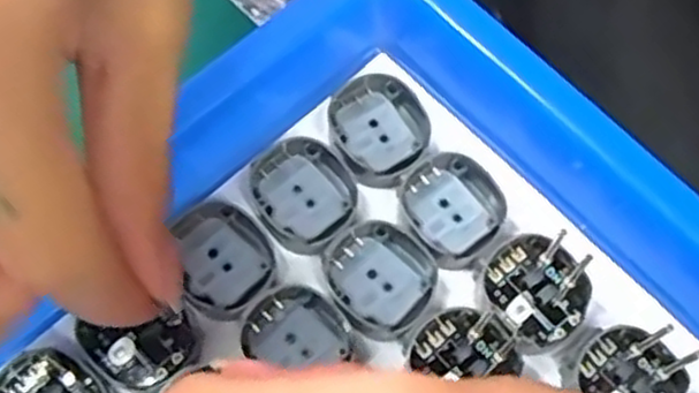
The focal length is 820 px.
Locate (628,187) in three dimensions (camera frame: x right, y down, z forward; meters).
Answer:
(0.076, -0.003, 0.221)

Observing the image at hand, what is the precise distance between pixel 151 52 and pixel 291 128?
77mm

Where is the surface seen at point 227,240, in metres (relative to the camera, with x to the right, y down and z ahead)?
(-0.031, 0.011, 0.213)

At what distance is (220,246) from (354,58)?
0.225ft

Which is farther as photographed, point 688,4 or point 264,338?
point 688,4

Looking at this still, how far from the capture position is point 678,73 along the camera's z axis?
0.255 metres

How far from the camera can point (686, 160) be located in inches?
10.62

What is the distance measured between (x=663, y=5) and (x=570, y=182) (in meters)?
0.065

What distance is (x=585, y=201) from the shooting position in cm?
22.2

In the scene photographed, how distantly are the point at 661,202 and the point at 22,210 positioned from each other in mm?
161

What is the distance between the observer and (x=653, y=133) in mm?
271

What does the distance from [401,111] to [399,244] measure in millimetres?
39

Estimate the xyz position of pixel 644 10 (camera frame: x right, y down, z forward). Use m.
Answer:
(0.089, -0.056, 0.247)

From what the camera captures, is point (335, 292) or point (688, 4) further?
point (688, 4)

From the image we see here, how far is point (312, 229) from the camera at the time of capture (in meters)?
0.214

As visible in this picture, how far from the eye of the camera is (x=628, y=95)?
0.268 m

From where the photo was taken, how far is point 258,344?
204mm

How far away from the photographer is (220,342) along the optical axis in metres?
0.208

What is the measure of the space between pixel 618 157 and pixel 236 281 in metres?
0.108

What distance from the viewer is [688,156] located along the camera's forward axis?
26.9 centimetres

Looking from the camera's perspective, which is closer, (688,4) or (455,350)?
(455,350)
